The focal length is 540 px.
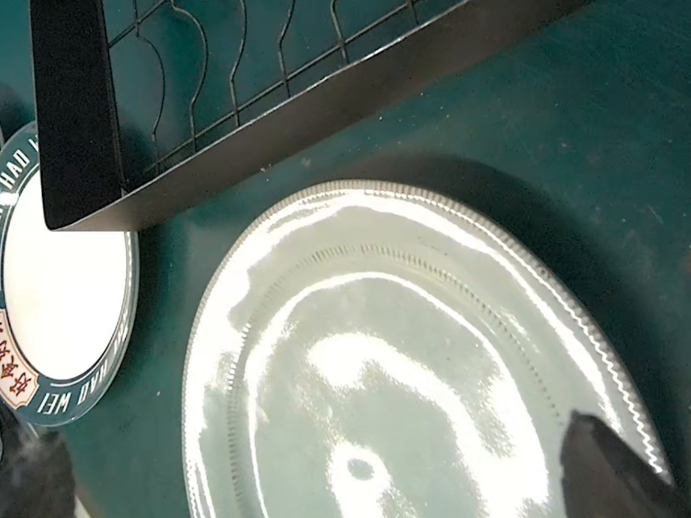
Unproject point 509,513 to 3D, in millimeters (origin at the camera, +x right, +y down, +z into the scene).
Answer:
(60, 85, 231)

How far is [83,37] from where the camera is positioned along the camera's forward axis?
0.32 meters

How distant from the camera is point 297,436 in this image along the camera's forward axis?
0.943 ft

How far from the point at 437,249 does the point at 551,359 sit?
5.4 centimetres

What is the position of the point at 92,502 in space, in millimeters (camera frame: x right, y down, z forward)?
(-176, 151, 398)

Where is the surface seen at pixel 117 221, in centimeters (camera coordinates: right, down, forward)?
(-12.4, -2.1, 28.7)

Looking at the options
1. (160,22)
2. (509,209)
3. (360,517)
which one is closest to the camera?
(509,209)

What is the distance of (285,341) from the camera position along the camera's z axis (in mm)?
281

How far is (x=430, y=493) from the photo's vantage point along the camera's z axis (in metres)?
0.25

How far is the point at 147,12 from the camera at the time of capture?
0.33 meters

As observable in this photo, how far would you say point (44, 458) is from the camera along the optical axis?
9.4 cm

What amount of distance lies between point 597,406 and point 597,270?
0.142ft

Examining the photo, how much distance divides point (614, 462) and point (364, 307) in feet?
0.56

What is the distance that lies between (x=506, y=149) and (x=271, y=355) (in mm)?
149

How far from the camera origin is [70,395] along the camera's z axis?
0.38m

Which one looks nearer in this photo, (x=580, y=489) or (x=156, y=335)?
(x=580, y=489)

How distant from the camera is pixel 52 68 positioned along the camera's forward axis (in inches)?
11.82

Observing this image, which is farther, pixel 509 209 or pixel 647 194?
pixel 509 209

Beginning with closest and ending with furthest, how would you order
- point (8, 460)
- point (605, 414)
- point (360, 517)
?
point (605, 414) → point (360, 517) → point (8, 460)

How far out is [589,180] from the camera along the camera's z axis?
20.6 centimetres

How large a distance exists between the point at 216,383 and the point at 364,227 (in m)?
0.12

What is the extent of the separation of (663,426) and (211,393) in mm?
200
